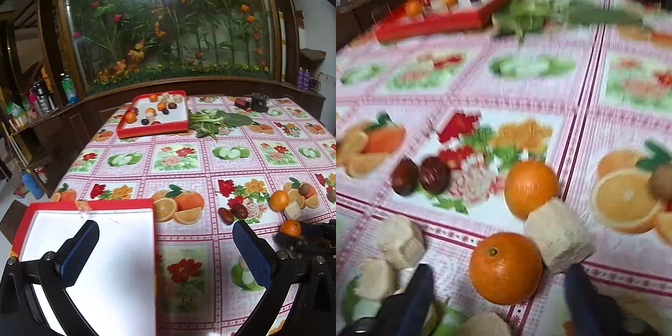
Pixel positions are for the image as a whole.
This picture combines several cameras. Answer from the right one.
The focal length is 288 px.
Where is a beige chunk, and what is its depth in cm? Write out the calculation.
Position in the image: (559, 236)
Opposite edges: (538, 249), (582, 219)
Size in the image = √((582 - 538)² + (249 - 219)²) = 53 px
Physical size ≈ 2.5 cm
Depth = focal length × physical size / size in the image = 288 × 2.5 / 53 = 13.6 cm
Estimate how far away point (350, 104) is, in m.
0.30
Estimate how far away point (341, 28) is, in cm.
118.0
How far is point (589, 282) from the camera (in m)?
0.10
